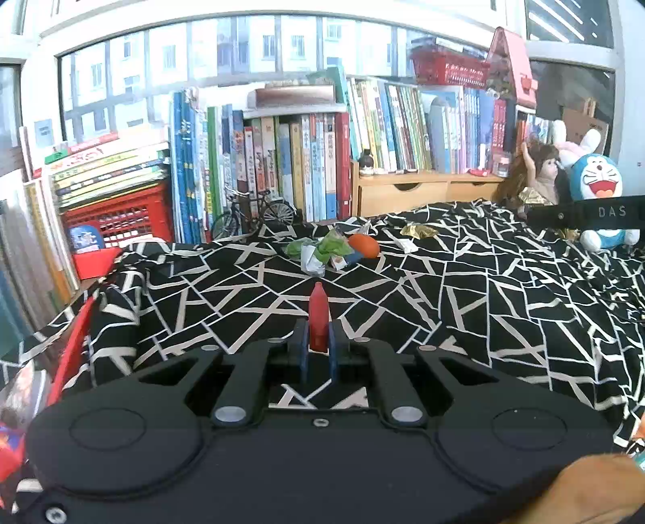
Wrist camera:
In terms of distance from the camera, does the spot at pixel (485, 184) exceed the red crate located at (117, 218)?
yes
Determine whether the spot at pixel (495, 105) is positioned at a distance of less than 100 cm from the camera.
yes
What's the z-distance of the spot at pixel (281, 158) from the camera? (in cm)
58.2 cm
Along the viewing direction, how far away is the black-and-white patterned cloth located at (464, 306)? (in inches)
14.8 in
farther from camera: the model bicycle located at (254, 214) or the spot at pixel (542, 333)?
the model bicycle located at (254, 214)
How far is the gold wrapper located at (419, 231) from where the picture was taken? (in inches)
22.0 in
